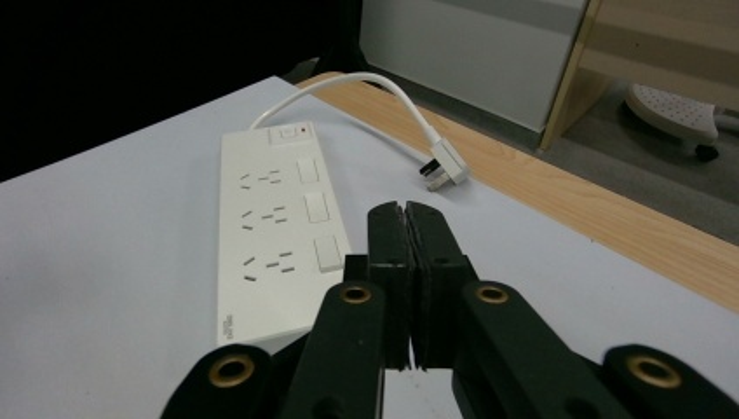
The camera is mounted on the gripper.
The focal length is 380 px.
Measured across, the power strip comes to 9cm.
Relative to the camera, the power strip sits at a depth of 26cm.
